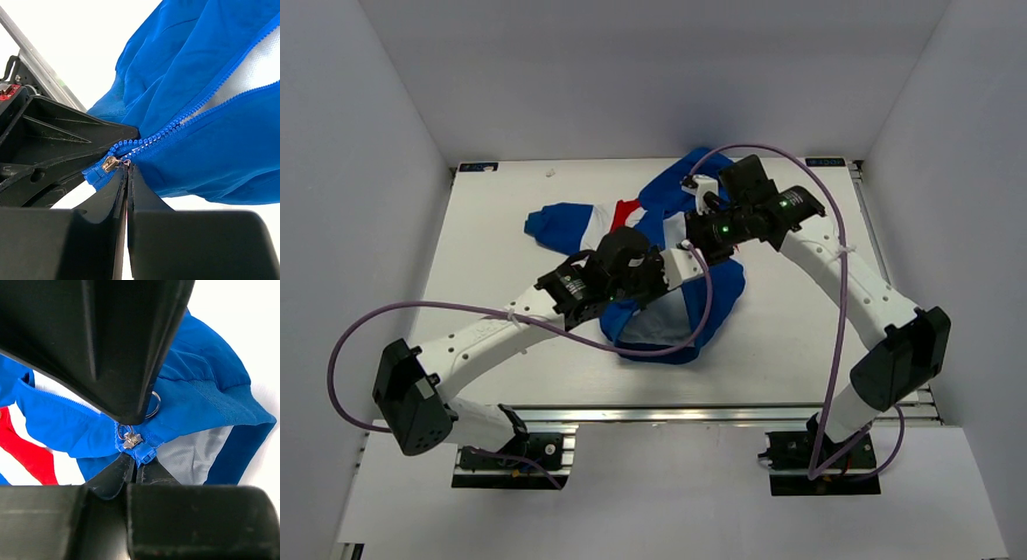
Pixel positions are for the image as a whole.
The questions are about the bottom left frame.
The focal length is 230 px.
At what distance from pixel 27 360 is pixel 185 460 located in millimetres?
276

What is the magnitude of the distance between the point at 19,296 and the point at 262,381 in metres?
0.32

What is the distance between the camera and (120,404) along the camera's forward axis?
0.10 m

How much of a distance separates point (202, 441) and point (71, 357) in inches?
10.56

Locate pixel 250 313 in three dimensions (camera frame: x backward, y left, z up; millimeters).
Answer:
(-318, -157, 151)

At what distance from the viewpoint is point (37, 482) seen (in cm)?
40.5

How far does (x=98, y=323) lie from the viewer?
7.0 cm

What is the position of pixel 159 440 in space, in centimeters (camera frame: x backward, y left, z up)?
(-12.7, -1.1, -1.2)

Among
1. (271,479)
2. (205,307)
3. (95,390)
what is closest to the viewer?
(95,390)

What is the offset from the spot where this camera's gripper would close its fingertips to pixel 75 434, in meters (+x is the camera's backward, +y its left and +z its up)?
(-0.208, 0.101, -0.004)

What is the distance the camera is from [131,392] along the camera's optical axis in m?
0.10

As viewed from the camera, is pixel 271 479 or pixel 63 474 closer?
pixel 271 479

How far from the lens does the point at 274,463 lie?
0.967ft

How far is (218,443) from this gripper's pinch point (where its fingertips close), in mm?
199

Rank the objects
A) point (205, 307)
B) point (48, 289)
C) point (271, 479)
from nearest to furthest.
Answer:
point (48, 289) → point (271, 479) → point (205, 307)

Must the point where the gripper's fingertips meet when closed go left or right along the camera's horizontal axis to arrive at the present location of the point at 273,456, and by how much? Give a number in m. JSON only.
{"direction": "right", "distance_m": 0.177}

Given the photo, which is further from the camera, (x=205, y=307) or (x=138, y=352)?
(x=205, y=307)

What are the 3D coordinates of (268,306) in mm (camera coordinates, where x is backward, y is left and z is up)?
(-310, -179, 158)

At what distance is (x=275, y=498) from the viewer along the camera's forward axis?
0.29 m

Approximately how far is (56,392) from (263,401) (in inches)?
12.41

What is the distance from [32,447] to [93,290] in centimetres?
39.6

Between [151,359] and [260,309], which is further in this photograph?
[260,309]

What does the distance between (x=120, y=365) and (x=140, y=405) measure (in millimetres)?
24

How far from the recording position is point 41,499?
0.03 metres

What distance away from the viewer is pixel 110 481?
0.08 m

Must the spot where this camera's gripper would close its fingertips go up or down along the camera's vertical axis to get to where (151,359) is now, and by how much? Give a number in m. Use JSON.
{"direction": "up", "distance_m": 0.040}

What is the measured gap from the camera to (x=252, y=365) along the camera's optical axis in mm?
311
